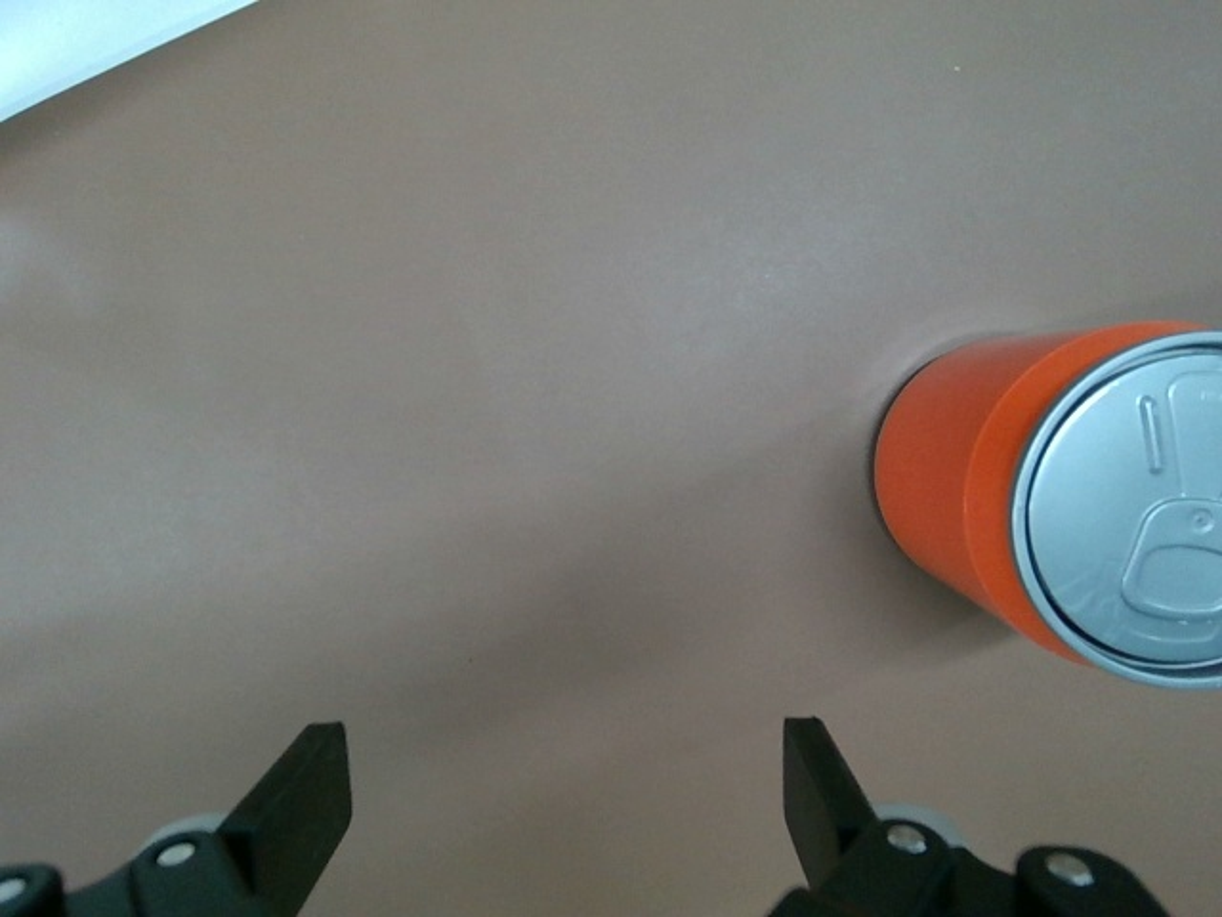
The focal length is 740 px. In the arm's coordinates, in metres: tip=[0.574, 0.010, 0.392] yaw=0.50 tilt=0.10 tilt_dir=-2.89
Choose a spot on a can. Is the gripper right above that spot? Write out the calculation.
Can: pixel (1051, 463)
Going straight down, the gripper lands at: (645, 492)
Gap right in the image ≈ 0.196 m
Gap up in the image ≈ 0.040 m
Image right, in the arm's axes = (cos(yaw), sin(yaw)) = (cos(0.50), sin(0.50)) = (0.878, 0.479)
Image up, in the arm's axes = (-sin(yaw), cos(yaw)) = (-0.479, 0.878)
Move = gap right × image right + gap up × image up = 0.196 × (0.878, 0.479) + 0.040 × (-0.479, 0.878) = (0.153, 0.129) m
Target = tip + move = (0.574, 0.010) + (0.153, 0.129) = (0.727, 0.139) m
Length of the move = √(0.153² + 0.129²) = 0.200 m
Lined up (within 0.02 m)? 0.200 ≥ 0.02, so no
